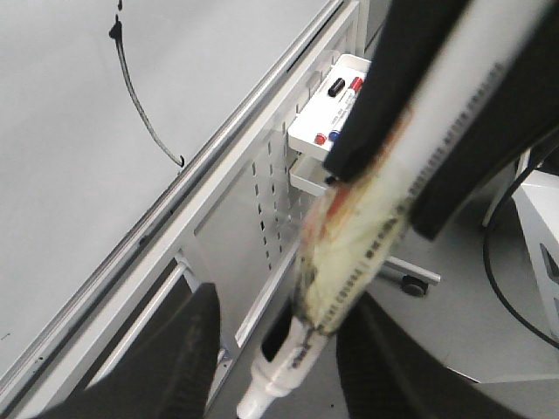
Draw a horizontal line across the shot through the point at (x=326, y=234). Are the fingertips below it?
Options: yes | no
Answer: yes
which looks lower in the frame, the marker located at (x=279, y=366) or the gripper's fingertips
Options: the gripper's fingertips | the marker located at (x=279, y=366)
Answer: the marker located at (x=279, y=366)
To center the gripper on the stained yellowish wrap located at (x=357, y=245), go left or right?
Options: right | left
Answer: right
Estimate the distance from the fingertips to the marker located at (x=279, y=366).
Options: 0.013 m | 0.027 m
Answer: 0.013 m
